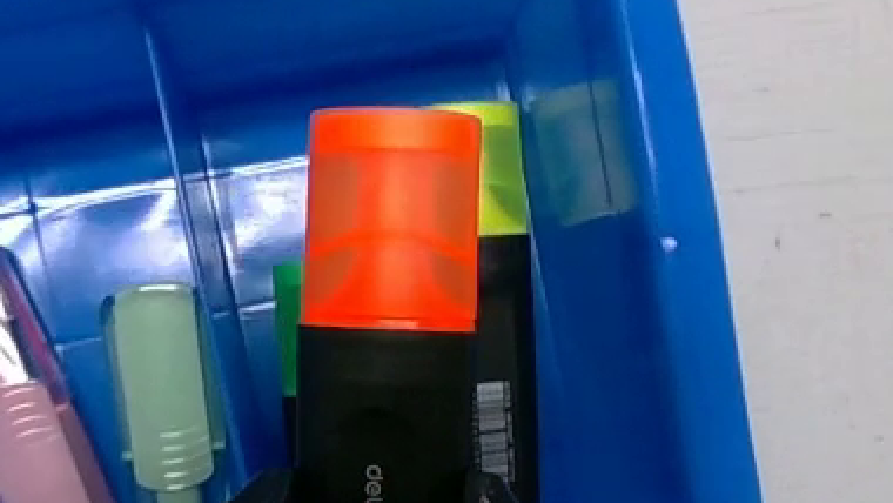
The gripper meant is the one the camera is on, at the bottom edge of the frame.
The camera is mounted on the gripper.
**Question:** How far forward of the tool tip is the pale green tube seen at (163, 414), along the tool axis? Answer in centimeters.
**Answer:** 5.1

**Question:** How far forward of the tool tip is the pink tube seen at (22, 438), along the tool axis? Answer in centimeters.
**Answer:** 4.5

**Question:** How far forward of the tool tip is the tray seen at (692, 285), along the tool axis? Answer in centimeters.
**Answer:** 3.6

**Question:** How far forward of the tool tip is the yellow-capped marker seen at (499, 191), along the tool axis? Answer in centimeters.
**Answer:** 9.4

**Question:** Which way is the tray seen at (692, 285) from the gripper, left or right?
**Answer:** right

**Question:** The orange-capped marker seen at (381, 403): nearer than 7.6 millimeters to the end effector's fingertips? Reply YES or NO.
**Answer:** NO

